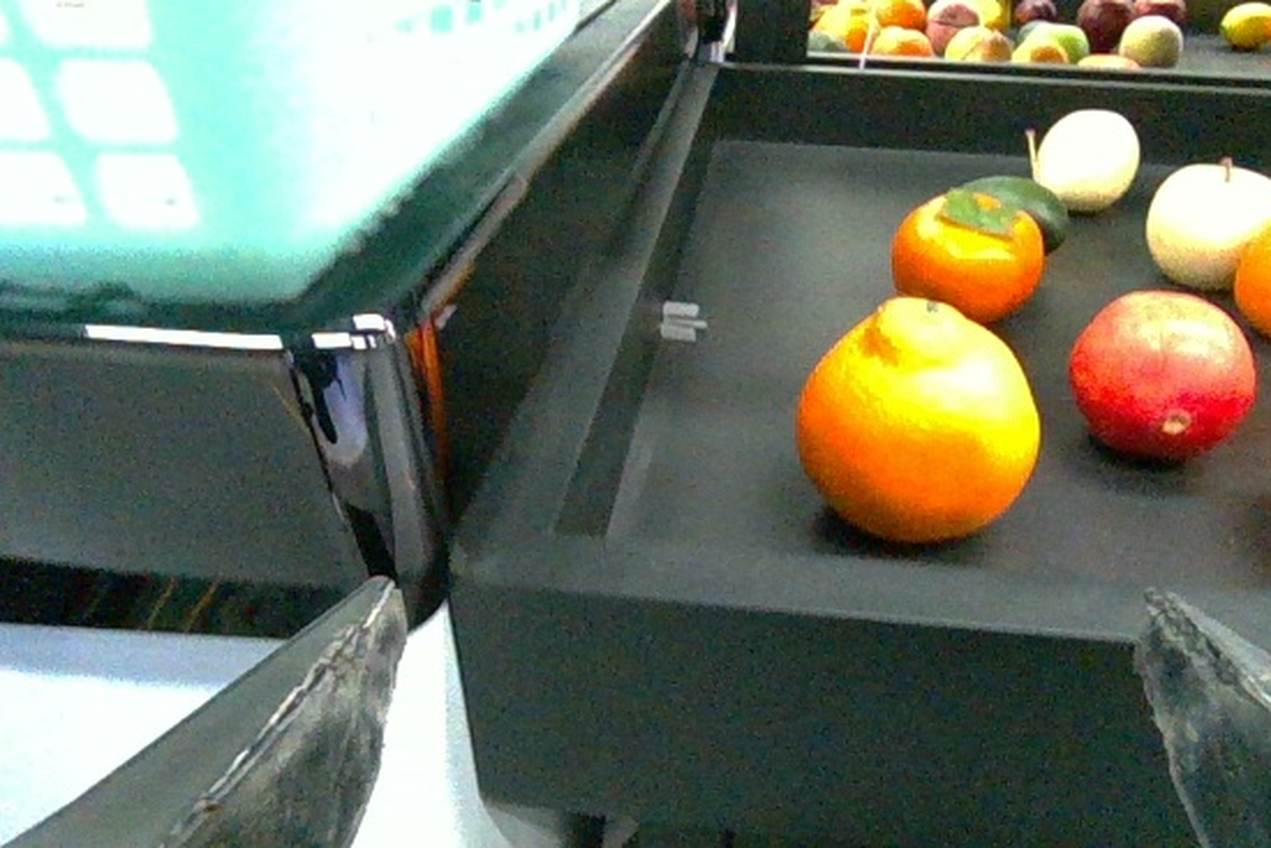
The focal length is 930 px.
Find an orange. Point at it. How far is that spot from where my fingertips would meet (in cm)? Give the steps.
Where the fingertips would meet: pixel (767, 616), depth ~ 10.2 cm
Orange: pixel (916, 414), depth ~ 32.5 cm
Ahead = object depth - fingertip depth = 32.5 - 10.2 = 22.3 cm
Right of the fingertips ~ 7.2 cm
Down from the fingertips ~ -2.4 cm
Distance = sqrt(ahead**2 + right**2 + down**2) = sqrt(22.3**2 + 7.2**2 + (-2.4)**2) = 23.6 cm
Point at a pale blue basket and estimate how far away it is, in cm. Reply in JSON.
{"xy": [213, 56], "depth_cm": 15.9}
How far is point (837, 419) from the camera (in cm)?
34.1
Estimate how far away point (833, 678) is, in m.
0.239
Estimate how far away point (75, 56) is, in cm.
16.0
